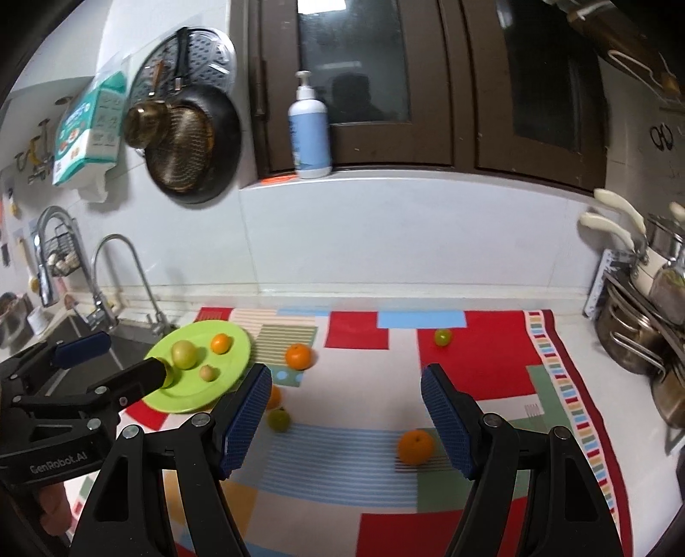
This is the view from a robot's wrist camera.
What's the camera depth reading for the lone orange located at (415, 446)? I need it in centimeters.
23.2cm

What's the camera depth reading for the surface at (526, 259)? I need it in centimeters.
40.2cm

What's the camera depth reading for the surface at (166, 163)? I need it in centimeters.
33.7cm

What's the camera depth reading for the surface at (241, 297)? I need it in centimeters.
50.4cm

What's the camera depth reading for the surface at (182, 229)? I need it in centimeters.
45.3cm

